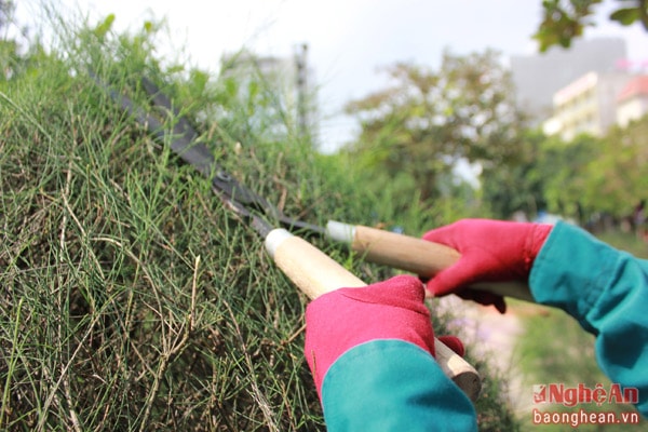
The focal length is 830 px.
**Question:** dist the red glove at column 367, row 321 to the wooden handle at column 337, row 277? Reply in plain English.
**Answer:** The distance is about 7.4 centimetres.

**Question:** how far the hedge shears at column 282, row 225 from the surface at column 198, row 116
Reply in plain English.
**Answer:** The distance is about 19.3 centimetres.

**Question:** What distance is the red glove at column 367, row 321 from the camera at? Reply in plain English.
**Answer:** The camera is 64.7 centimetres from the red glove at column 367, row 321.

